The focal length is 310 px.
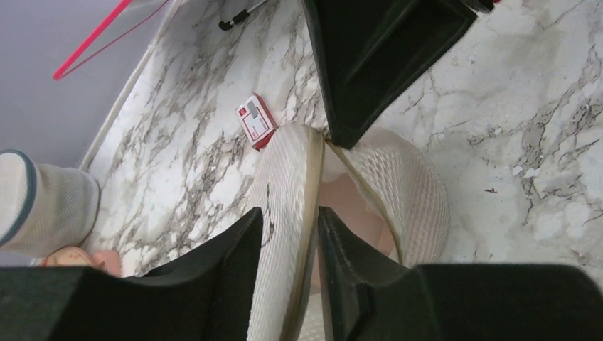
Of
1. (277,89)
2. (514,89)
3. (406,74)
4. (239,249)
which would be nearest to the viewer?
(239,249)

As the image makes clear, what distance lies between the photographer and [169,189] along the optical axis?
1.507 feet

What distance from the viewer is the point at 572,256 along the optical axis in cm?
22.4

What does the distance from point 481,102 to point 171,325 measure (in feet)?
1.016

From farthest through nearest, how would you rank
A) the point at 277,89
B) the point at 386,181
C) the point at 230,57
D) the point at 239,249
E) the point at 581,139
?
the point at 230,57
the point at 277,89
the point at 581,139
the point at 386,181
the point at 239,249

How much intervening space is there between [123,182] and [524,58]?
0.575m

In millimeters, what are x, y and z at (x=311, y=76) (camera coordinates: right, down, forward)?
(9, -123, 384)

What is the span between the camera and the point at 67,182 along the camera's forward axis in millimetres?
495

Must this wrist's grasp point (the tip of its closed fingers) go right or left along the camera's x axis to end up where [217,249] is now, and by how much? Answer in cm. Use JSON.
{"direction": "left", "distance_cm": 1.8}

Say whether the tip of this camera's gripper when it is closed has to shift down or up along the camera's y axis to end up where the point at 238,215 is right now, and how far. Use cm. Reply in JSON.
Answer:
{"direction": "down", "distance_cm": 3.3}

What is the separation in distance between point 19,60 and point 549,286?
68.8 cm

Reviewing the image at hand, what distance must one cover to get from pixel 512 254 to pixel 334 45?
0.730 ft

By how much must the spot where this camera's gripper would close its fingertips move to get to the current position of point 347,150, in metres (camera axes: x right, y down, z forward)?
(0.030, -0.031, 0.016)

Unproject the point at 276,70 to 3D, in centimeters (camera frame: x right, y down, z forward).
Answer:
(-3.8, -14.0, 41.6)

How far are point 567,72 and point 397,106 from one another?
0.141 metres

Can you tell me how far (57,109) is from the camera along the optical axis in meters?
0.551

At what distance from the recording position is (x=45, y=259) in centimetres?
50.1

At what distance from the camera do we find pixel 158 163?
0.487 meters

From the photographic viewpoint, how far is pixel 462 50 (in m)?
0.301

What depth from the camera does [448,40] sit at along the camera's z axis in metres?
0.119

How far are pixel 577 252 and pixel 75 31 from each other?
2.389 feet

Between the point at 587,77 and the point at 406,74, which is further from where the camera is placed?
the point at 587,77

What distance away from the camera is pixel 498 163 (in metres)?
0.262

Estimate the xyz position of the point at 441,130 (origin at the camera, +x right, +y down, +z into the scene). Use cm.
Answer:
(13.1, -4.2, 29.2)

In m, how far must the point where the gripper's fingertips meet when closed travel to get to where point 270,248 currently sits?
0.020

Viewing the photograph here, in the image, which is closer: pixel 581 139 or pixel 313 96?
pixel 581 139

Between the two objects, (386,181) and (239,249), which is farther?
(386,181)
